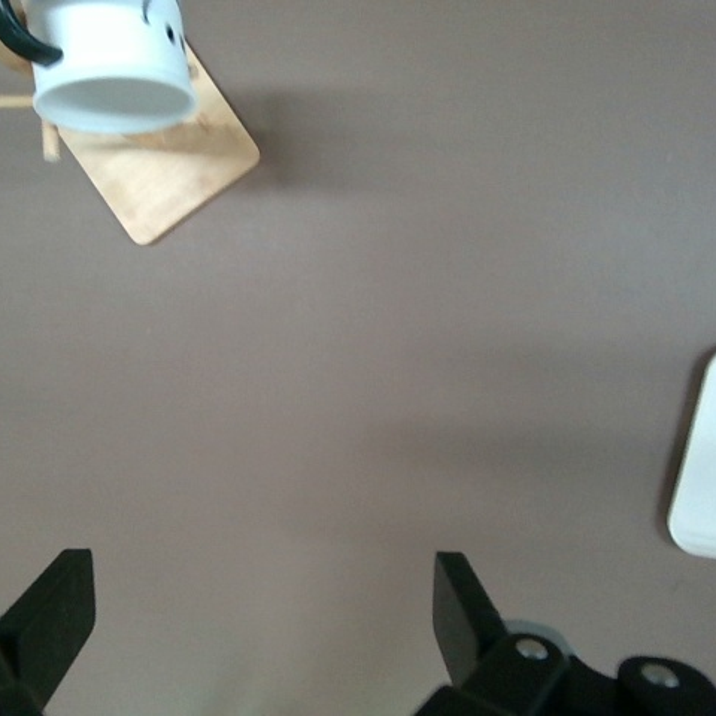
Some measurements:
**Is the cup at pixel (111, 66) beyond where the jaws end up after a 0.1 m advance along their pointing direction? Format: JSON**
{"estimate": true}

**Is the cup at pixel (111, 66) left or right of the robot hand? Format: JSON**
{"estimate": "left"}

